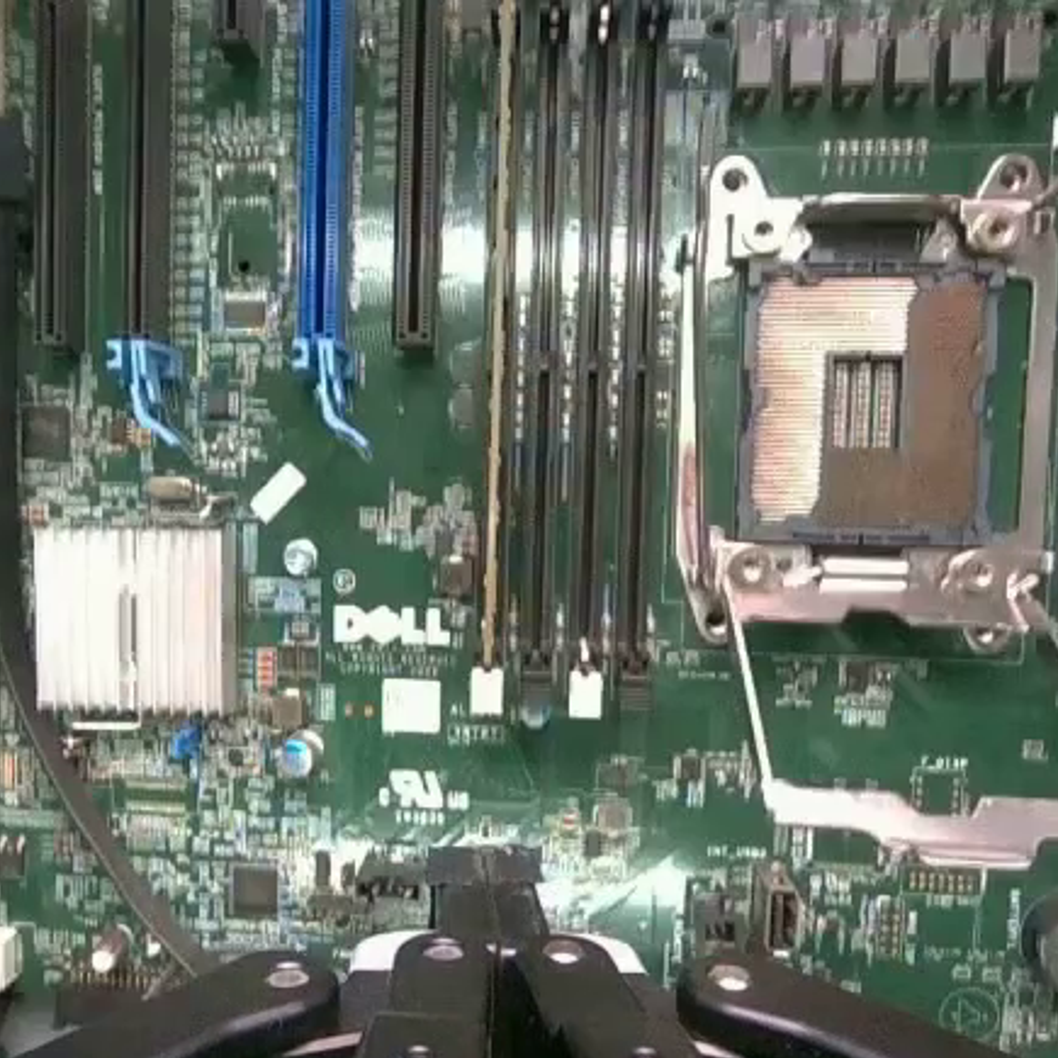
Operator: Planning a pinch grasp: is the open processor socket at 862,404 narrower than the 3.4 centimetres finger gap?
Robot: No
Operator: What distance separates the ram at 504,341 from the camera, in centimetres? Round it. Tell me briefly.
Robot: The ram at 504,341 is at a depth of 21 centimetres.
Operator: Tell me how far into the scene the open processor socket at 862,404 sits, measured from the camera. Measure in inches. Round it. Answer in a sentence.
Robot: The estimated depth of the open processor socket at 862,404 from the camera is 8 inches.
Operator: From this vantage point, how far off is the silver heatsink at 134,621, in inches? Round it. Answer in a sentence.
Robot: From the lens, the silver heatsink at 134,621 is about 8 inches away.
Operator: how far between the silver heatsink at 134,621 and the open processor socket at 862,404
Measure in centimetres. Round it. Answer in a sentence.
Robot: Measured in 3D, the distance from the silver heatsink at 134,621 to the open processor socket at 862,404 is 16 centimetres.
